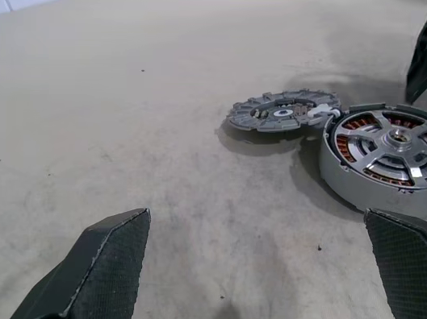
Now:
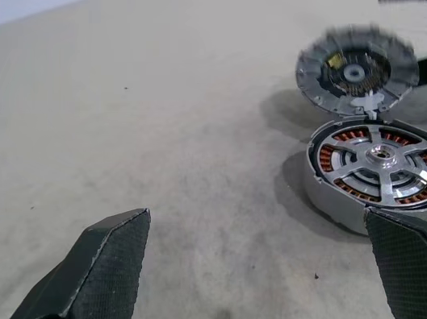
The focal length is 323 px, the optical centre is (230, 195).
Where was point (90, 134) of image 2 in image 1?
[107, 110]
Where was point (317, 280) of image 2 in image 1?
[320, 252]
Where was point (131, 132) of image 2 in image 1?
[147, 110]
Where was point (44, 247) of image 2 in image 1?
[60, 210]
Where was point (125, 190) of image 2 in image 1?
[138, 163]
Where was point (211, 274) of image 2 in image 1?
[217, 241]
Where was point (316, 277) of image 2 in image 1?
[319, 249]
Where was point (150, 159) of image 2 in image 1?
[164, 136]
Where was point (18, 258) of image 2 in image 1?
[34, 218]
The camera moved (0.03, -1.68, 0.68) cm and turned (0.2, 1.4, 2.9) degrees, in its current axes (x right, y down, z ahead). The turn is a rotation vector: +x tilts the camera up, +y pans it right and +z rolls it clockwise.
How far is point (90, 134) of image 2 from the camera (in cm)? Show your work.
In image 1: (107, 110)
Lens distortion: small
Without the rotation = (107, 110) rotated by (-0.2, -1.4, -2.9) degrees = (94, 117)
Parallax in y = 117 − 134 = -17 px
Pixels from centre = 117 − 195 = -78 px
Depth = (focal length × move down − pixels from centre × move ahead) ÷ parallax = (323 × (-1.68) − (-78) × 0.68) ÷ (-17) = (-542.64 − (-53.04)) ÷ (-17) = -489.6 ÷ (-17) = 28.8 cm
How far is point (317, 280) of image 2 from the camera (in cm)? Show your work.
In image 1: (320, 252)
Lens distortion: small
Without the rotation = (320, 252) rotated by (-0.2, -1.4, -2.9) degrees = (314, 248)
Parallax in y = 248 − 280 = -32 px
Pixels from centre = 248 − 195 = 53 px
Depth = (focal length × move down − pixels from centre × move ahead) ÷ parallax = (323 × (-1.68) − 53 × 0.68) ÷ (-32) = (-542.64 − 36.04) ÷ (-32) = -578.68 ÷ (-32) = 18.1 cm
